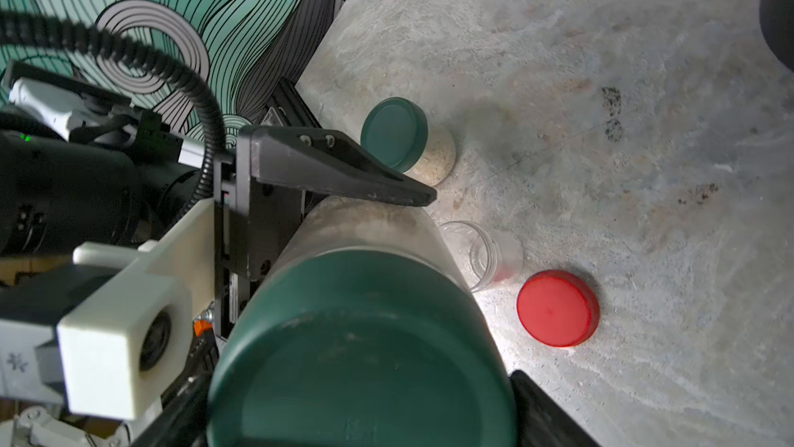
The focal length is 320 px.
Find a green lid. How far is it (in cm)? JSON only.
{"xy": [362, 396], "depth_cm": 6.8}
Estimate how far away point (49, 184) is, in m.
0.144
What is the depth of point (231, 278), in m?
0.159
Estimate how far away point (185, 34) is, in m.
0.556
